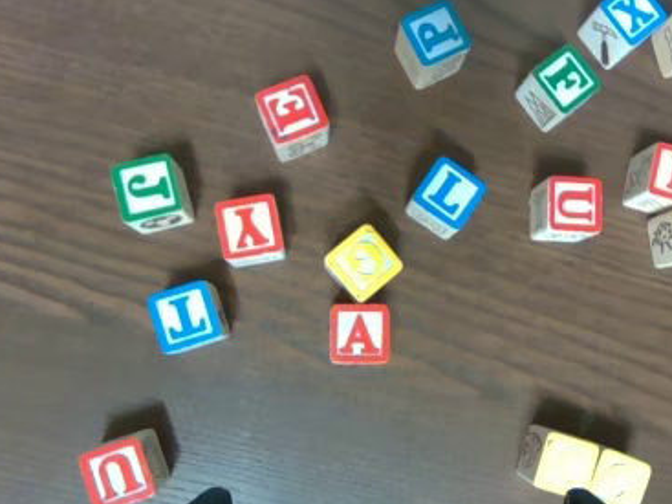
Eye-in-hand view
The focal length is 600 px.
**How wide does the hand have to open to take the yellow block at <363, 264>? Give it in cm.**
Approximately 3.1 cm.

